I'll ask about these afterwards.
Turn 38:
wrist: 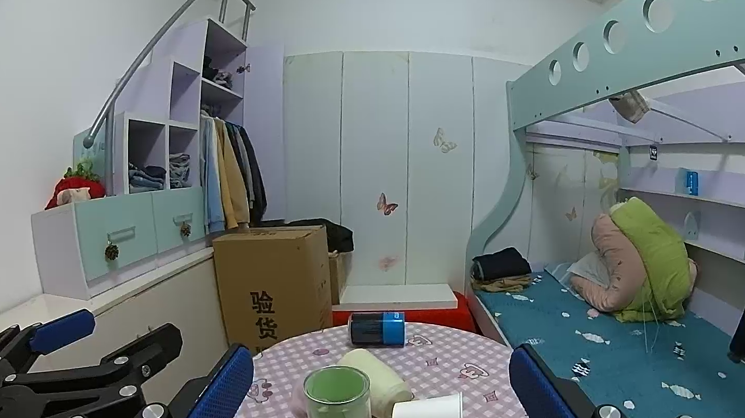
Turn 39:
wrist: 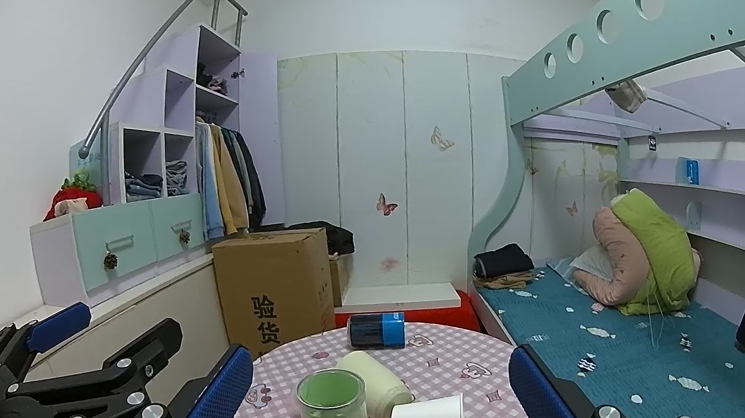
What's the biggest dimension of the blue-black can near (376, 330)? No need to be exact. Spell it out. One hundred nine millimetres.
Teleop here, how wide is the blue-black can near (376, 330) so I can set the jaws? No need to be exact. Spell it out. Seventy millimetres.
